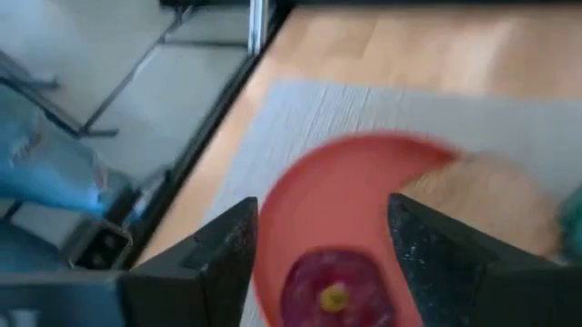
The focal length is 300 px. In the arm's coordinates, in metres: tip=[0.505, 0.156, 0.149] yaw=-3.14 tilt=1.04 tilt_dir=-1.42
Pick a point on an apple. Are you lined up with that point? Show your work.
Apple: pixel (332, 290)
Going straight down, the gripper lands at: (340, 270)
Error right in the picture ≈ -0.005 m
Error up in the picture ≈ -0.009 m
Picture right, in the arm's axes = (cos(yaw), sin(yaw)) = (cos(-3.14), sin(-3.14)) = (-1.000, -0.002)
Picture up, in the arm's axes = (-sin(yaw), cos(yaw)) = (0.002, -1.000)
Move = error right × picture right + error up × picture up = -0.005 × (-1.000, -0.002) + (-0.009) × (0.002, -1.000) = (0.005, 0.009) m
Goal = tip + move = (0.505, 0.156) + (0.005, 0.009) = (0.510, 0.165) m
Length of the move = √(0.005² + 0.009²) = 0.010 m
Lined up (within 0.02 m)? 0.010 < 0.02, so yes
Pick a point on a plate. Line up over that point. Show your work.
Plate: pixel (354, 196)
Going straight down, the gripper lands at: (340, 270)
Error right in the picture ≈ 0.013 m
Error up in the picture ≈ 0.083 m
Picture right, in the arm's axes = (cos(yaw), sin(yaw)) = (cos(-3.14), sin(-3.14)) = (-1.000, -0.002)
Picture up, in the arm's axes = (-sin(yaw), cos(yaw)) = (0.002, -1.000)
Move = error right × picture right + error up × picture up = 0.013 × (-1.000, -0.002) + 0.083 × (0.002, -1.000) = (-0.013, -0.083) m
Goal = tip + move = (0.505, 0.156) + (-0.013, -0.083) = (0.492, 0.073) m
Length of the move = √((-0.013)² + (-0.083)²) = 0.084 m
Lined up already (within 0.02 m)? 0.084 ≥ 0.02, so no
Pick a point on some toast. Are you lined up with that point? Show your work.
Toast: pixel (486, 196)
Going straight down, the gripper lands at: (340, 270)
Error right in the picture ≈ 0.102 m
Error up in the picture ≈ 0.054 m
Picture right, in the arm's axes = (cos(yaw), sin(yaw)) = (cos(-3.14), sin(-3.14)) = (-1.000, -0.002)
Picture up, in the arm's axes = (-sin(yaw), cos(yaw)) = (0.002, -1.000)
Move = error right × picture right + error up × picture up = 0.102 × (-1.000, -0.002) + 0.054 × (0.002, -1.000) = (-0.102, -0.054) m
Goal = tip + move = (0.505, 0.156) + (-0.102, -0.054) = (0.403, 0.102) m
Length of the move = √((-0.102)² + (-0.054)²) = 0.115 m
Lined up (within 0.02 m)? 0.115 ≥ 0.02, so no
